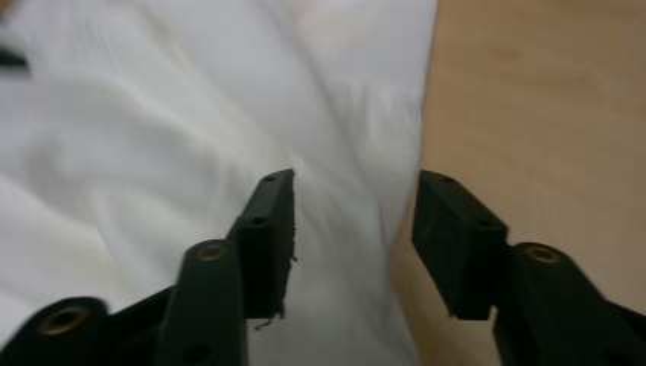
Given the spot at (215, 305) and the spot at (479, 314), return the one closer to the camera. Answer in JSON. -> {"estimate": "spot at (215, 305)"}
Which sits closer to the camera, the spot at (537, 331) or the spot at (279, 197), in this frame? Answer in JSON. -> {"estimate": "spot at (537, 331)"}
How far back from the lens is the spot at (476, 212), in centimetres? No need to be exact. Answer in JSON. -> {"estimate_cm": 8}
Tell me how far into the scene the spot at (41, 66) sits, measured from the camera. (in centimetres) No need to be exact. Answer in JSON. -> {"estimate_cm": 21}
Tell me the distance from the viewpoint to the spot at (550, 275). (in centimetres) No need to be exact. Answer in JSON. -> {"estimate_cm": 6}
